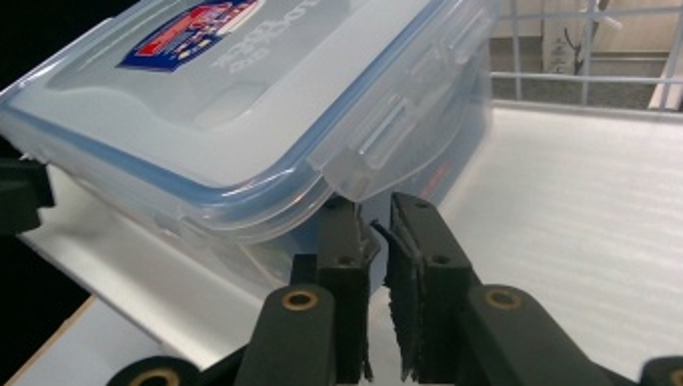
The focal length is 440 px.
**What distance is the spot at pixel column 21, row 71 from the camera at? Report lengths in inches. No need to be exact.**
It's about 39 in away.

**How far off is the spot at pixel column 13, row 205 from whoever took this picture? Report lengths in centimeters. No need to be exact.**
Depth: 19 cm.

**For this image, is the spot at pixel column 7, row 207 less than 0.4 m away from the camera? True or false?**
True.

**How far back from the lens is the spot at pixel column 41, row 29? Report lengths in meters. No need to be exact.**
About 1.00 m.

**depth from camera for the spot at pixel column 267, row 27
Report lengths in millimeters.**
It's roughly 161 mm from the lens.

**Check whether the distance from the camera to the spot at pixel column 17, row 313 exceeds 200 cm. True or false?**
False.

